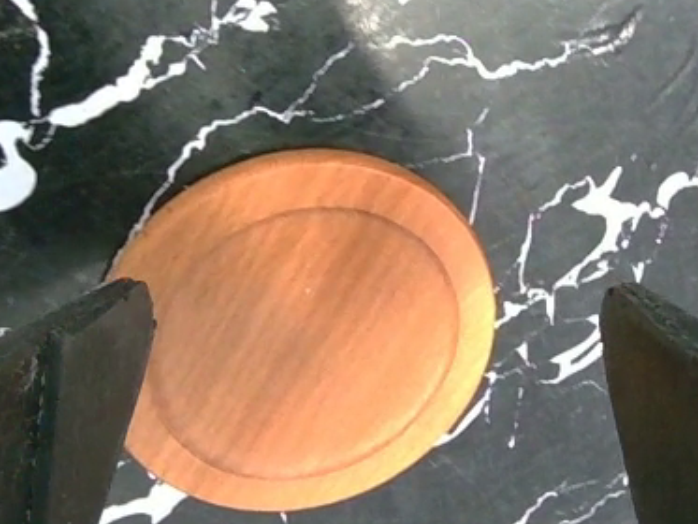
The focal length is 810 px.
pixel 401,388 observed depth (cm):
19.5
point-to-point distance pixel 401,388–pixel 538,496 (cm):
6.9
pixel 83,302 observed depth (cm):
13.3
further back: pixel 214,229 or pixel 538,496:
pixel 538,496
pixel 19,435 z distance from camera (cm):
10.4
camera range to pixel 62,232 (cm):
16.5
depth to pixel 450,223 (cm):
17.8
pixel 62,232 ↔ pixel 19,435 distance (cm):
6.9
